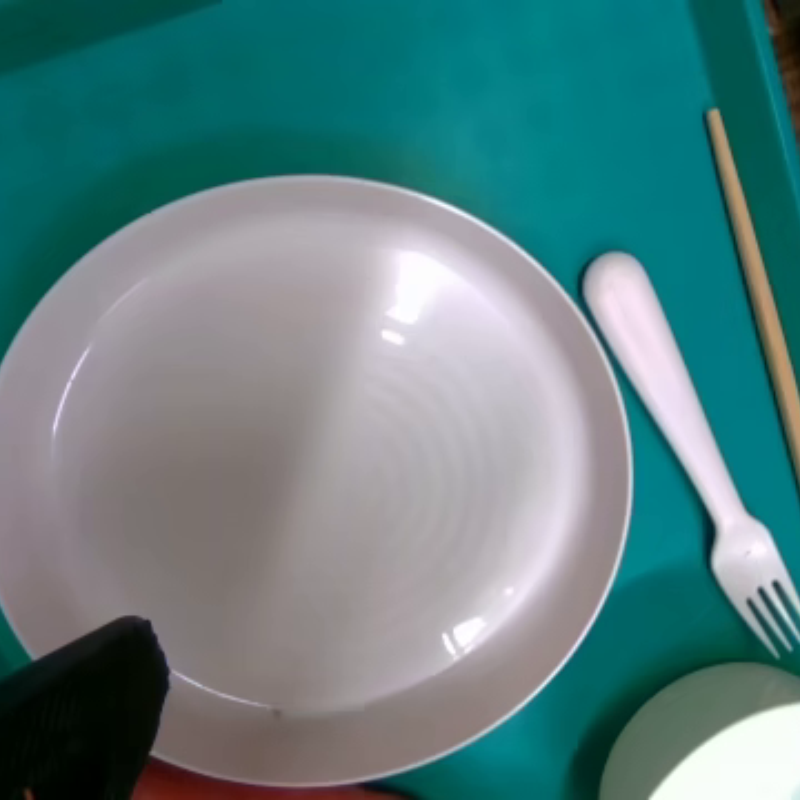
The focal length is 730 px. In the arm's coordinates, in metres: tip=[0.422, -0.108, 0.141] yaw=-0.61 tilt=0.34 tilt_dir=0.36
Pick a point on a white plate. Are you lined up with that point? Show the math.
White plate: pixel (305, 481)
Where the gripper would land: (418, 432)
Error right in the picture ≈ -0.035 m
Error up in the picture ≈ -0.014 m
Picture right, in the arm's axes = (cos(yaw), sin(yaw)) = (cos(-0.61), sin(-0.61)) = (0.820, -0.573)
Picture up, in the arm's axes = (-sin(yaw), cos(yaw)) = (0.573, 0.820)
Move = error right × picture right + error up × picture up = -0.035 × (0.820, -0.573) + (-0.014) × (0.573, 0.820) = (-0.037, 0.009) m
Goal = tip + move = (0.422, -0.108) + (-0.037, 0.009) = (0.385, -0.099) m
Length of the move = √((-0.037)² + 0.009²) = 0.038 m
Lined up (within 0.02 m)? 0.038 ≥ 0.02, so no
